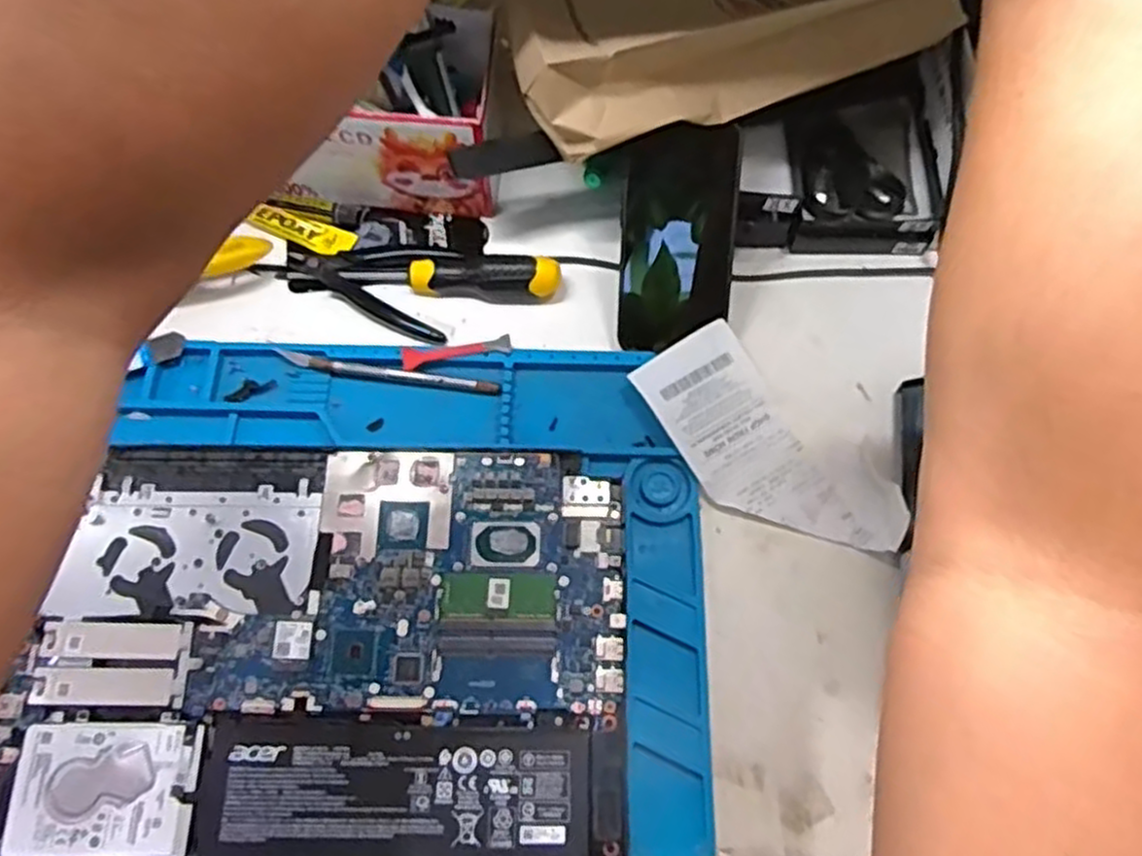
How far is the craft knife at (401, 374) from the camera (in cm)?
52.0
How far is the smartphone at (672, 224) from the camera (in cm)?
50.6
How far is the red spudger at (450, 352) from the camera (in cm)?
52.1
